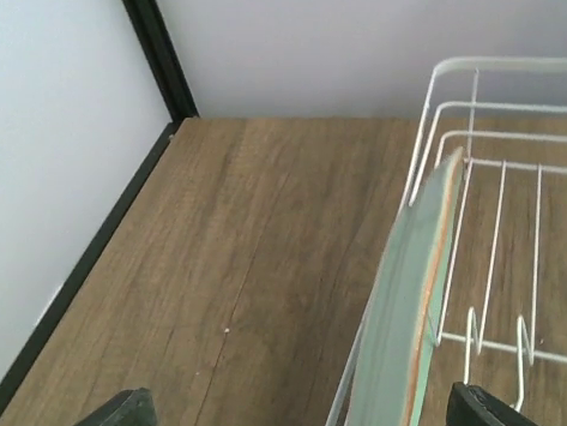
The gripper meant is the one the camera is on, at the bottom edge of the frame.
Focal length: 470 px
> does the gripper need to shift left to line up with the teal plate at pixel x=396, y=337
no
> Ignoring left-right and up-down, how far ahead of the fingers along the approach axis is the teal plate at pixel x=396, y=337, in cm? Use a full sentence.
In the pointing direction, the distance still to close between the jaws and the teal plate at pixel x=396, y=337 is 5.6 cm.
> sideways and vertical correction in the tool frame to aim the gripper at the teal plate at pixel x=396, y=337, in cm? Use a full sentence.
Aligning the claw with the teal plate at pixel x=396, y=337 in the tool frame takes 3.2 cm right and 2.1 cm down.
